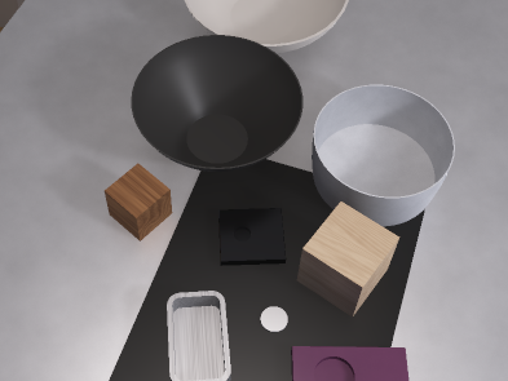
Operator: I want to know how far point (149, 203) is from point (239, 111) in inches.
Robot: 6.4 inches.
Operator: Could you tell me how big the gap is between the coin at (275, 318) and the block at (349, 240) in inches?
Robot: 1.3 inches.
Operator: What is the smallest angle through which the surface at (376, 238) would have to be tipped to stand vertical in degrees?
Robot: 90 degrees.
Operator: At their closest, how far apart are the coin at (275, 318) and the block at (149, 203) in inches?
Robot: 5.3 inches.
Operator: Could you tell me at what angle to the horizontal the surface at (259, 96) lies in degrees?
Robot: 50 degrees.
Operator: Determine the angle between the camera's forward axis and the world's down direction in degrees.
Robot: 33 degrees.
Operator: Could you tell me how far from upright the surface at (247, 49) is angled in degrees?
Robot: 27 degrees.
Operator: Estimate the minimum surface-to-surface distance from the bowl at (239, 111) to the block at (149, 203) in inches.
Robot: 0.9 inches.
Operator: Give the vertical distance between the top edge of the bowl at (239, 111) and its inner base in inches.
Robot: 2.6 inches.
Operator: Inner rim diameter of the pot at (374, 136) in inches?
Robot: 5.2 inches.
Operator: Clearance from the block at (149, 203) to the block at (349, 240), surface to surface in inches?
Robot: 5.5 inches.
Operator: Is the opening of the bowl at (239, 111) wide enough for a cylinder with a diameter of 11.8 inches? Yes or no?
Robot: No.
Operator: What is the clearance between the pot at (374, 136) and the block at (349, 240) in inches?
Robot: 0.7 inches.
